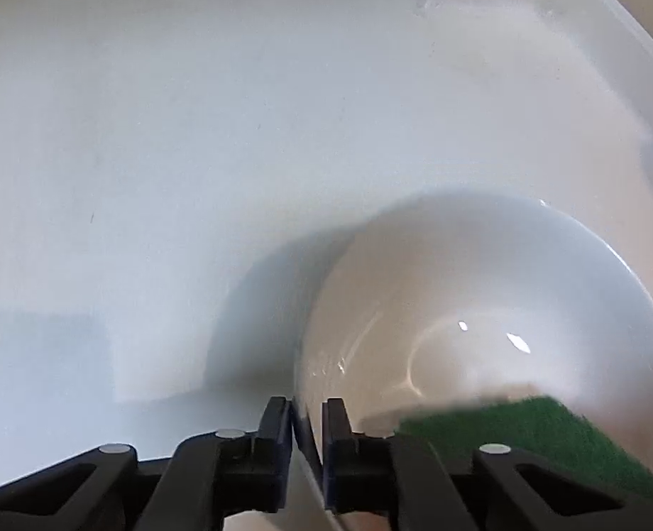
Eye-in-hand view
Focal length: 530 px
**how far away is point (186, 381) from the camera in this shot
A) 377 mm
B) 125 mm
C) 217 mm**
C

**When you look at this photo, can you tell me which of the two, point (561, 7) or point (276, 122), is positioned farther away from the camera that took it?
A) point (561, 7)
B) point (276, 122)**
A

**Measure how much further back point (587, 248) is relative to point (258, 453).
A) 91 mm
B) 51 mm**
A

**Which is farther from the spot the photo was taken from, point (502, 61) or point (133, 184)?
A) point (502, 61)
B) point (133, 184)**
A

**Find the distance between the smooth white desk at (182, 122) and the camera.
A) 136 mm
B) 285 mm
C) 65 mm**
B

**From the smooth white desk at (182, 122), how far is point (186, 381)?
A) 517 mm
B) 149 mm
C) 963 mm
D) 277 mm**
B

